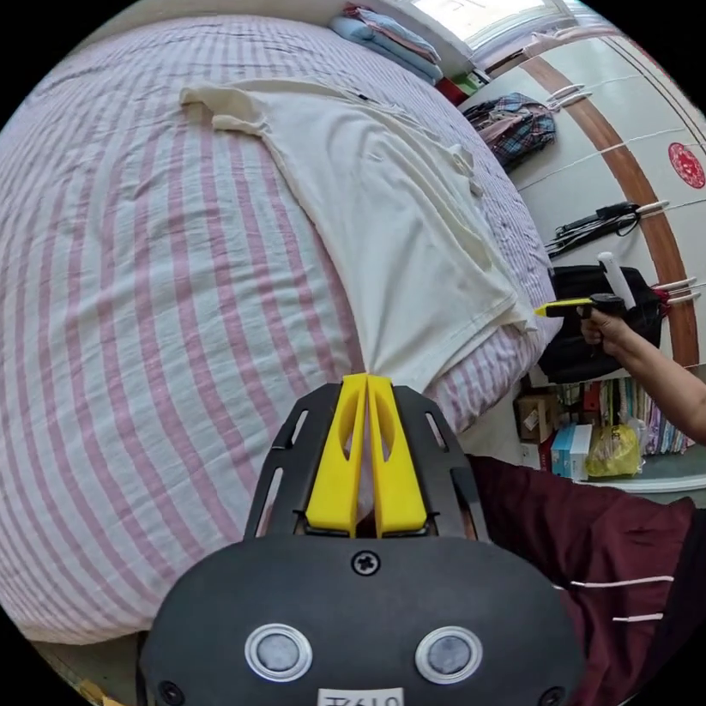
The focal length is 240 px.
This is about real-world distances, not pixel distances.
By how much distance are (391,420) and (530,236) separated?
0.842m

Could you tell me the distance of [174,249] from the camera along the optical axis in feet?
0.476

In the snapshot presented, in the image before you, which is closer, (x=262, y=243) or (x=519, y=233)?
(x=262, y=243)

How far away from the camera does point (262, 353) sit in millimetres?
167

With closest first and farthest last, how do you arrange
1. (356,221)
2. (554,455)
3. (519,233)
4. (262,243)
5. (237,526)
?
(237,526) → (262,243) → (356,221) → (519,233) → (554,455)

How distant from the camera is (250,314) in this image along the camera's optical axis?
0.168 metres

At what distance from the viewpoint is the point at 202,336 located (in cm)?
14.7

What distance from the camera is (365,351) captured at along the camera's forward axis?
0.665ft

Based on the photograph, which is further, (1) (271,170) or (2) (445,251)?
(2) (445,251)

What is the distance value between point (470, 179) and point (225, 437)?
24.20 inches

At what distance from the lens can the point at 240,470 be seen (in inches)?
5.48

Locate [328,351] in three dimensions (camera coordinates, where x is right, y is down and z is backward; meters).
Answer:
(-0.020, -0.002, -0.193)

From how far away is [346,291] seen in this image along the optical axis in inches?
8.36

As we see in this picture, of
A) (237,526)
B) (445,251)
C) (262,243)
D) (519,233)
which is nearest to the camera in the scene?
(237,526)

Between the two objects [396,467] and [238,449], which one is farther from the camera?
[238,449]

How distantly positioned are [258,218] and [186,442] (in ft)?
0.604

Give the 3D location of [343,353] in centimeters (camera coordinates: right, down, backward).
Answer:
(-0.8, 0.0, -19.9)

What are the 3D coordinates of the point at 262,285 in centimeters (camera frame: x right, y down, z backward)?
(-6.9, -5.3, -17.7)

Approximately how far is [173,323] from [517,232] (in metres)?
0.770

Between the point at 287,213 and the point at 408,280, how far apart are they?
13.9cm

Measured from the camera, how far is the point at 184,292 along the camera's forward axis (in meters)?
0.145

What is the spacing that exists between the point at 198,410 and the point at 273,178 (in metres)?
0.221

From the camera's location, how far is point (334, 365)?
193 mm
